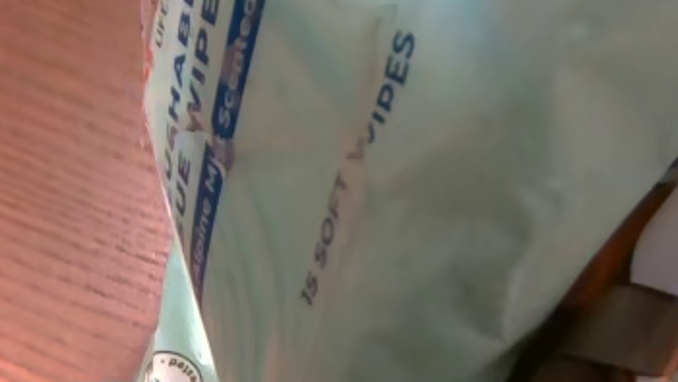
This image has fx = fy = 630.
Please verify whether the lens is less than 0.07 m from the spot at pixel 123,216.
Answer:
No
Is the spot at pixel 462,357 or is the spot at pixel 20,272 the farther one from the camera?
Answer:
spot at pixel 20,272
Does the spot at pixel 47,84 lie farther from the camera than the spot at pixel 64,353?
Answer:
No
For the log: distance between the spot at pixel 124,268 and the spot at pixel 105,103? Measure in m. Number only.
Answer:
0.041
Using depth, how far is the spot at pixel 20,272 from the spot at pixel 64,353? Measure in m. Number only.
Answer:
0.026
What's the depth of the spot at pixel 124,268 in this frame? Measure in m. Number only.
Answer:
0.156
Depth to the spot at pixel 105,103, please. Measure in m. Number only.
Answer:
0.140
